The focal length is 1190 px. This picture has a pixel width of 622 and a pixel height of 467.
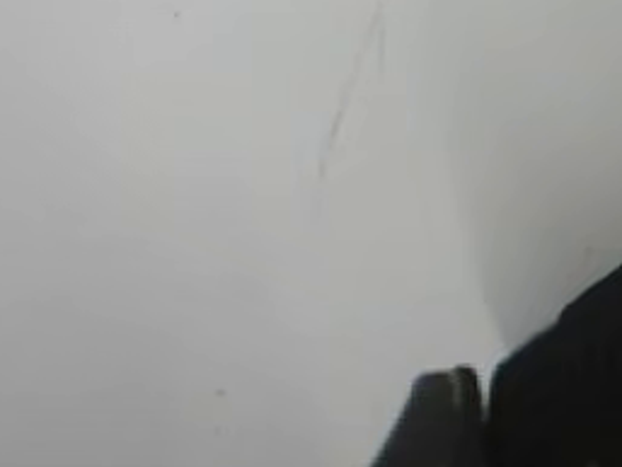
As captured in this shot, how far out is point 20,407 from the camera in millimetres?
247

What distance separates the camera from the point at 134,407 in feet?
0.807

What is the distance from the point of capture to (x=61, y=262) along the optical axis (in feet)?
0.853

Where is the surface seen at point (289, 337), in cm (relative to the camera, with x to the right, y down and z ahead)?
(-0.4, 2.1, 25.1)

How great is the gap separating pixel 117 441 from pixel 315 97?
0.087 metres

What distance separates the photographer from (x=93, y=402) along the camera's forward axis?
247 millimetres

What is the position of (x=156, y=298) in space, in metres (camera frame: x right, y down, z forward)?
(-0.031, 0.013, 0.256)

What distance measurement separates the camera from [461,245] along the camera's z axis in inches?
10.15

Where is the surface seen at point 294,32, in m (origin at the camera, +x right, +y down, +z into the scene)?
(-0.004, -0.048, 0.283)

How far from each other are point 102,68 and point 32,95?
1.6cm

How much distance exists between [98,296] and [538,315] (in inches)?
3.60

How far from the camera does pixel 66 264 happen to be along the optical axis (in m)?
0.260

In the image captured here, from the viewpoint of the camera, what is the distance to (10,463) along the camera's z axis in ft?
0.795

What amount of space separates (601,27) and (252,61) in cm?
8.4

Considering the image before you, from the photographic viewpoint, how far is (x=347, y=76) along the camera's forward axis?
27.7 centimetres

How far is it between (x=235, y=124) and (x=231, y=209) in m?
0.021

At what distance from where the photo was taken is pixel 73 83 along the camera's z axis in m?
0.279
